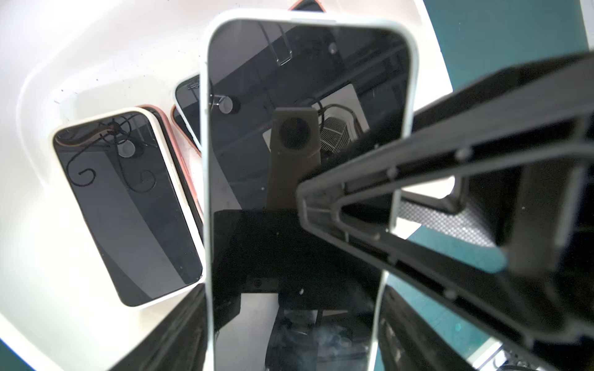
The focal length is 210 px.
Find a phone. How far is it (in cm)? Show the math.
Pixel: (122, 176)
Edge pixels: (103, 115), (168, 295)
Apparent size = √((168 - 103)² + (295 - 115)²) = 191 px
Physical size ≈ 14.6 cm
Distance = focal length · physical size / apparent size = 210 · 14.6 / 191 = 16.1 cm
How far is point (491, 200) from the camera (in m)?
0.07
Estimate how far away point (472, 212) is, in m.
0.08
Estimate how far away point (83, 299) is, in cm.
16.1
